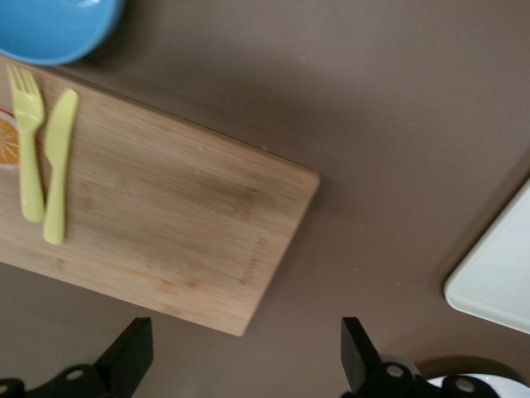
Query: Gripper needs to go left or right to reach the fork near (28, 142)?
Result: Left
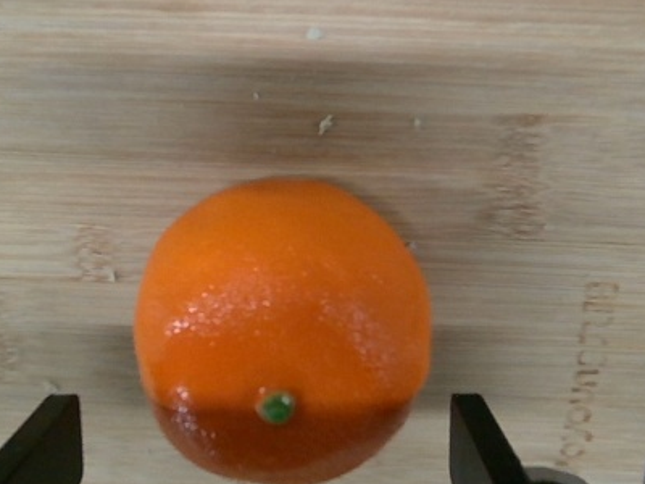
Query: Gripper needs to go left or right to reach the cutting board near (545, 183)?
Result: Right
